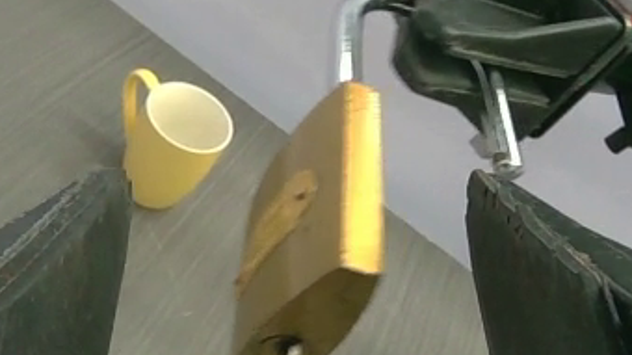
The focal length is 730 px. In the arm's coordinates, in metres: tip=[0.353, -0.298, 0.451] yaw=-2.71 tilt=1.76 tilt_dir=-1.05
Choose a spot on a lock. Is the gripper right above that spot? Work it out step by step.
Lock: at (311, 264)
Going straight down, the gripper lands at: (280, 213)
Offset right in the picture ≈ 0.006 m
Offset up in the picture ≈ -0.013 m
Picture right, in the arm's axes = (cos(yaw), sin(yaw)) = (cos(-2.71), sin(-2.71)) = (-0.908, -0.418)
Picture up, in the arm's axes = (-sin(yaw), cos(yaw)) = (0.418, -0.908)
Move = offset right · picture right + offset up · picture up = 0.006 · (-0.908, -0.418) + (-0.013) · (0.418, -0.908) = (-0.011, 0.009) m
Target = tip + move = (0.353, -0.298) + (-0.011, 0.009) = (0.342, -0.289) m
Length of the move = √((-0.011)² + 0.009²) = 0.014 m
Lined up (within 0.02 m)? 0.014 < 0.02, so yes
